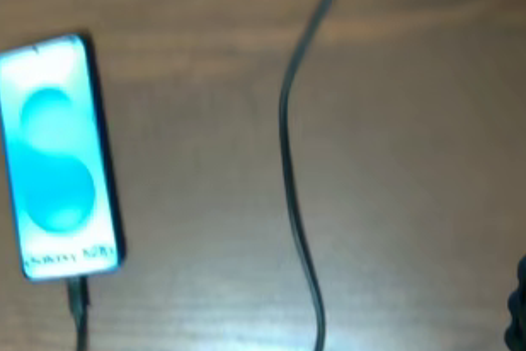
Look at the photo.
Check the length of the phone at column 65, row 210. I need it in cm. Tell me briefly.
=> Estimated 15.8 cm.
